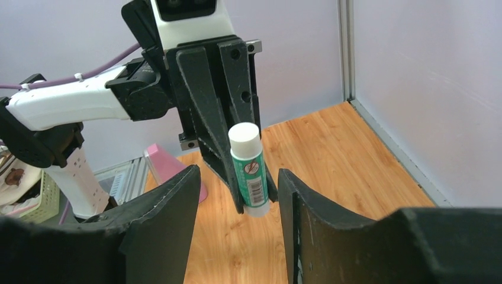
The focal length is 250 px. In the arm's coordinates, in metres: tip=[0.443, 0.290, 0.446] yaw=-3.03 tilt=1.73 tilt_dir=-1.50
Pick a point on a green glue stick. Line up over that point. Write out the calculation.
Green glue stick: pixel (246, 151)
Going straight down, the gripper lands at: (248, 195)
Gap right in the image: about 0.008 m
Gap up in the image: about 0.004 m
Image right, in the arm's axes = (cos(yaw), sin(yaw)) = (cos(-3.03), sin(-3.03)) = (-0.994, -0.111)
Image up, in the arm's axes = (-sin(yaw), cos(yaw)) = (0.111, -0.994)
Move = gap right * image right + gap up * image up = 0.008 * (-0.994, -0.111) + 0.004 * (0.111, -0.994) = (-0.008, -0.005) m
Goal = tip + move = (0.443, 0.290) + (-0.008, -0.005) = (0.435, 0.285) m
Distance to move = sqrt((-0.008)^2 + (-0.005)^2) = 0.009 m
Already lined up (within 0.02 m)? 0.009 < 0.02, so yes
